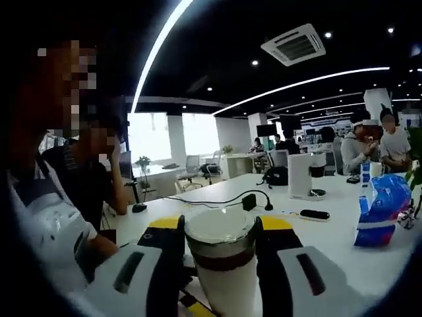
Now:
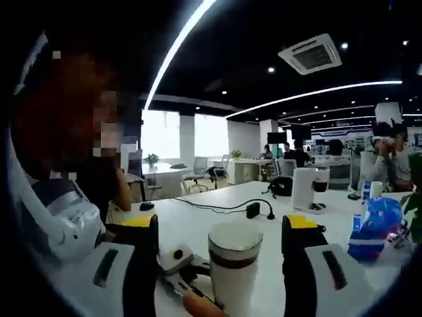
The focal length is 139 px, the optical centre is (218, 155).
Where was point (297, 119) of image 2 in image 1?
[285, 111]
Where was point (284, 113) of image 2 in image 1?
[272, 105]
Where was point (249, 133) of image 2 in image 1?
[238, 128]
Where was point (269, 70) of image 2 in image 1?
[253, 63]
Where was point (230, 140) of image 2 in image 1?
[220, 136]
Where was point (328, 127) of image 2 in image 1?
[317, 116]
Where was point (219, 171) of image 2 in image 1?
[212, 167]
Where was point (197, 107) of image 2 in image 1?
[184, 106]
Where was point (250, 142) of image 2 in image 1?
[240, 137]
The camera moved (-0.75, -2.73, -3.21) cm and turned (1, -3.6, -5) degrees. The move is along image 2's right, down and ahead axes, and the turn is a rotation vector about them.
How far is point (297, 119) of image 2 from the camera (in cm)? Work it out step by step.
Match in image 1: (285, 111)
Lens distortion: too large to triangulate
Estimated depth: about 561.2 cm
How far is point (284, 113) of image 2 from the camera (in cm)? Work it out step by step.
Match in image 1: (272, 105)
Lens distortion: too large to triangulate
Estimated depth: about 542.1 cm
